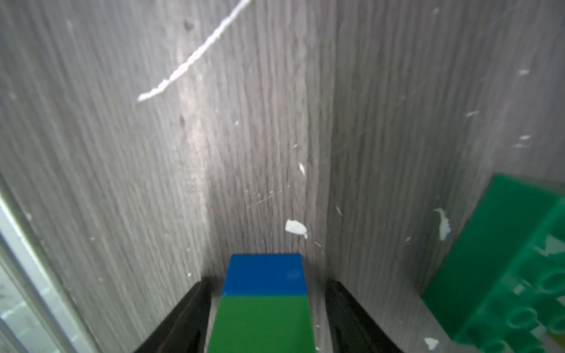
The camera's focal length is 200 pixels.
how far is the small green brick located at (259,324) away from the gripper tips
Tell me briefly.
Something like 3.6 cm.
